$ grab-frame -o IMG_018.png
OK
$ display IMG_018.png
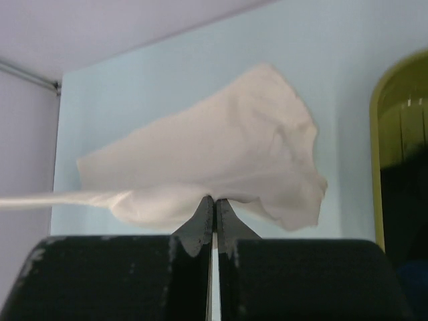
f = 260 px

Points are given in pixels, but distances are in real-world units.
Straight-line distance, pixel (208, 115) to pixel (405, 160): 37.0 cm.
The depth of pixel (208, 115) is 57.2 cm.
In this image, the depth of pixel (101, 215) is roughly 71.1 cm.
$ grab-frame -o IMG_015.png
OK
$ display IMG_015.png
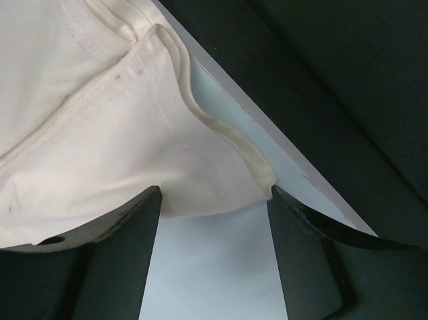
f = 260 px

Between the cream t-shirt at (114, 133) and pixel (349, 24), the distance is 12.6 cm.
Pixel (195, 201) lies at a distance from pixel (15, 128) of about 12.8 cm.
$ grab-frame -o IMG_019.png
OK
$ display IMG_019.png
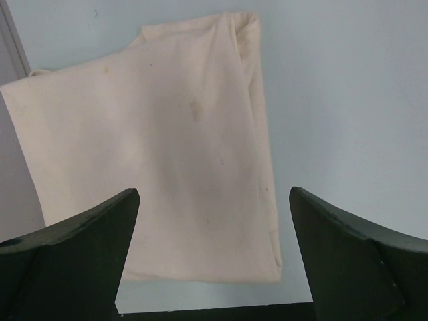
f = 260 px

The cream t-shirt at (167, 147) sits 24.1 cm from the camera.
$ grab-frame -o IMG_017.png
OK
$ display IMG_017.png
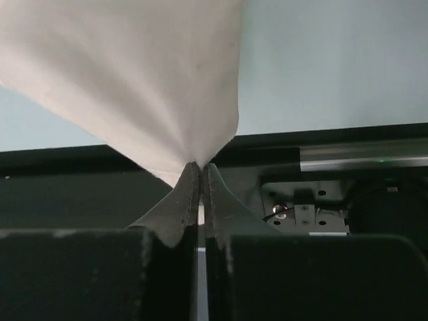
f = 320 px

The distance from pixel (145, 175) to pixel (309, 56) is 18.7 cm.
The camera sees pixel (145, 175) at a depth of 31.0 cm.
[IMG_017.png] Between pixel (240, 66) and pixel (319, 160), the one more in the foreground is pixel (240, 66).
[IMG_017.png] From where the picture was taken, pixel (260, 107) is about 24.6 cm away.
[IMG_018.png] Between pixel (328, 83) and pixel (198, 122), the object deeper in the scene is pixel (198, 122).
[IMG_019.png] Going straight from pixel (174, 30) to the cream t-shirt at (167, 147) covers 10.4 cm.
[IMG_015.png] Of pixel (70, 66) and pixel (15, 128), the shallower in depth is pixel (70, 66).
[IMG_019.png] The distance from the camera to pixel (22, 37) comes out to 28.7 cm.
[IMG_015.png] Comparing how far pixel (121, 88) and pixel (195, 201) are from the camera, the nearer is pixel (121, 88).
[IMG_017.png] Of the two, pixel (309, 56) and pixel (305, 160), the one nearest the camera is pixel (309, 56).
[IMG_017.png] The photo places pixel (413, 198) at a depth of 25.3 cm.
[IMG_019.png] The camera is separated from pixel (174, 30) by 23.0 cm.
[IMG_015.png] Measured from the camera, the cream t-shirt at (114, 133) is 14.8 cm away.
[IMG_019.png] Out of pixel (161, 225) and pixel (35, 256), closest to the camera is pixel (35, 256).
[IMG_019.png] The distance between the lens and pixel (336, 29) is 19.6 cm.
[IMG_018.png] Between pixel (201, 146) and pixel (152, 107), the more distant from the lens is pixel (152, 107).
